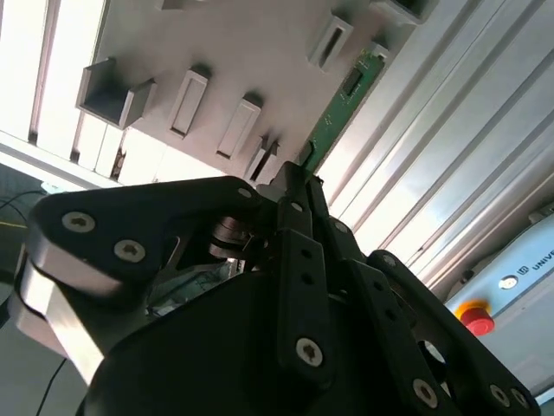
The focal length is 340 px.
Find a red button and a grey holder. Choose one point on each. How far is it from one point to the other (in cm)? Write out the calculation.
Red button: at (478, 321), depth ~ 33.6 cm
Grey holder: at (102, 99), depth ~ 27.1 cm
Offset across the image ~ 39.3 cm
Depth offset = 33.6 - 27.1 = 6.5 cm
Distance = sqrt(offset across the image**2 + depth offset**2) = sqrt(39.3**2 + 6.5**2) = 39.8 cm
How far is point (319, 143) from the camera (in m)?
0.163
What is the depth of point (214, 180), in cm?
11.4
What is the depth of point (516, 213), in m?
0.337
